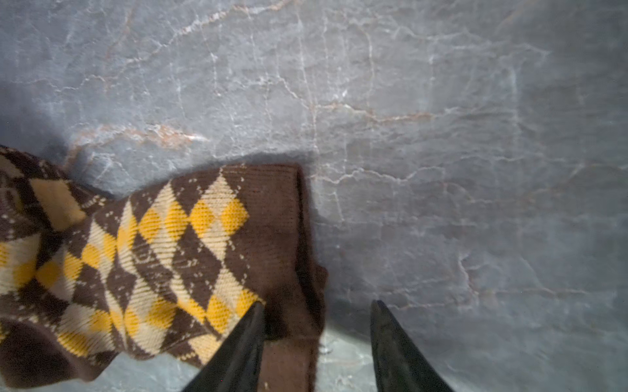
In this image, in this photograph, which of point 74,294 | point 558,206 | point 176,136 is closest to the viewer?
point 558,206

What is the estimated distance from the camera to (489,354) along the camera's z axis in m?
0.088

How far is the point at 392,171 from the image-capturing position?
3.52 inches

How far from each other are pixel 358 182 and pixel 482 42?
0.206 ft

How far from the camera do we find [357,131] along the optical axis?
91mm

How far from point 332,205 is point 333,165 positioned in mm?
16

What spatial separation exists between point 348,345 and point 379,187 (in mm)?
70

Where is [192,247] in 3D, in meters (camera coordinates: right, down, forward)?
(-0.058, 0.025, 0.105)

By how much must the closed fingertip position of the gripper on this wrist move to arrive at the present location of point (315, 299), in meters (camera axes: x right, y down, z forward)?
(-0.001, -0.005, 0.004)

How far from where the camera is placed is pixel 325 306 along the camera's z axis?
0.103m

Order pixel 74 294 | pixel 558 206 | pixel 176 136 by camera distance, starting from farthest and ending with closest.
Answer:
pixel 74 294
pixel 176 136
pixel 558 206

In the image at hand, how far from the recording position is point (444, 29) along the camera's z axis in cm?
8.0

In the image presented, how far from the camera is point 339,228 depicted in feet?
0.320

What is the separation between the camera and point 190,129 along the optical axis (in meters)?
0.112

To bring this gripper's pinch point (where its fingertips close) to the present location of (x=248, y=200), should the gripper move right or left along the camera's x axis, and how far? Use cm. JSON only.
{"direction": "left", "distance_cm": 3.1}

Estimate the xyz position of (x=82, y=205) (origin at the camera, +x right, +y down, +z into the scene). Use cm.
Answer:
(-14.1, 0.8, 13.3)

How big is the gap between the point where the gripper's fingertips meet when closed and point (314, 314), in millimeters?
6

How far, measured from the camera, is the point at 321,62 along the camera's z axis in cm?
9.2

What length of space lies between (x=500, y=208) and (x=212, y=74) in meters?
0.133

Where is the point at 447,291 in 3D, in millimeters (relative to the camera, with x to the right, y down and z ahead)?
(53, 38, 89)

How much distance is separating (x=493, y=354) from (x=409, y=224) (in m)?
0.058

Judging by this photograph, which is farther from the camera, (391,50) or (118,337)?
(118,337)

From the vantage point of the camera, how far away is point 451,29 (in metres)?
0.080

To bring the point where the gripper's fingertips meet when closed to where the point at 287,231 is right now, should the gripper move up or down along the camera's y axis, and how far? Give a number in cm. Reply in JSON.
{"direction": "up", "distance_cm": 3.3}

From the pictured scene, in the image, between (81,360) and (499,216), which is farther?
(81,360)

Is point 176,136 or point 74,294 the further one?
point 74,294

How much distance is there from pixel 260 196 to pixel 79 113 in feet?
0.418
